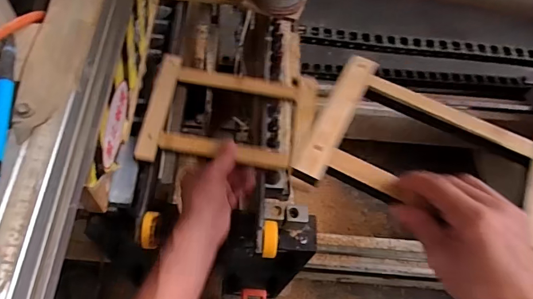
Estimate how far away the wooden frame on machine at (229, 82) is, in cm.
59.5
